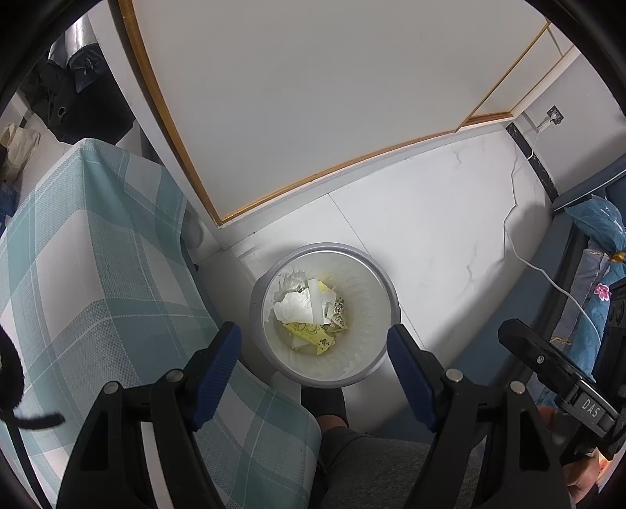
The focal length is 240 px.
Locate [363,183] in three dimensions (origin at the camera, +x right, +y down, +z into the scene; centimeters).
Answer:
(13.4, -21.0, 57.9)

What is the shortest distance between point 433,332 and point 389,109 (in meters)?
0.501

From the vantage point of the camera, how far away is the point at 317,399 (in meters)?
0.408

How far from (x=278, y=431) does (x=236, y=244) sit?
15.62 inches

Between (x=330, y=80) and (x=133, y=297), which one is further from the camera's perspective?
(x=330, y=80)

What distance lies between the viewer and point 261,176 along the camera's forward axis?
0.350 meters

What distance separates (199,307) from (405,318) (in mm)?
446

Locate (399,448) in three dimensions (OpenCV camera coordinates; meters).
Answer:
(0.093, 0.192, 0.186)

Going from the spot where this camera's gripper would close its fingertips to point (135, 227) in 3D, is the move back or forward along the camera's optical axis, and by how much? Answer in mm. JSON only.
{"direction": "forward", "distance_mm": 32}

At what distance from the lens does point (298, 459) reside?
18.1 centimetres

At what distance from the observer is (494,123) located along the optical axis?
0.667 m

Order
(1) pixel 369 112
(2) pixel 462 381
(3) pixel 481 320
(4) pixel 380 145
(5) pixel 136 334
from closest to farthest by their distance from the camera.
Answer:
1. (2) pixel 462 381
2. (5) pixel 136 334
3. (1) pixel 369 112
4. (4) pixel 380 145
5. (3) pixel 481 320

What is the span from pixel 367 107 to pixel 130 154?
0.334 metres

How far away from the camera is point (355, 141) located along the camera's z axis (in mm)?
391

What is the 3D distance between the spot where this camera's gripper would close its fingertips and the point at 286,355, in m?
0.255

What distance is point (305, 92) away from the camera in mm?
229

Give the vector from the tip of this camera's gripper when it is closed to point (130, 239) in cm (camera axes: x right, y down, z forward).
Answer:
(-13.9, -5.5, 1.6)

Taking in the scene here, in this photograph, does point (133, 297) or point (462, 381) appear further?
point (133, 297)

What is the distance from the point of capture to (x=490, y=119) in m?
0.617

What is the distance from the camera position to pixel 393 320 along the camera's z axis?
0.990 ft

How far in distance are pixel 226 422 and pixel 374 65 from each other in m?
0.419

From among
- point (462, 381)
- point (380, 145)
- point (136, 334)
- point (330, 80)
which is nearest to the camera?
point (462, 381)

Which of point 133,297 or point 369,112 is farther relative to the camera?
point 369,112

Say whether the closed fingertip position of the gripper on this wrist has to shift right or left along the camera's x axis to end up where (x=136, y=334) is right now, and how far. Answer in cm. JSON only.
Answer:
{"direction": "left", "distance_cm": 10.4}

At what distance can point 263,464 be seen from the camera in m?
0.146

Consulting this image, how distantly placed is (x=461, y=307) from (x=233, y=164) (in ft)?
2.028

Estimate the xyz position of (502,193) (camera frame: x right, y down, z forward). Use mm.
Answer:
(724, -273, 664)
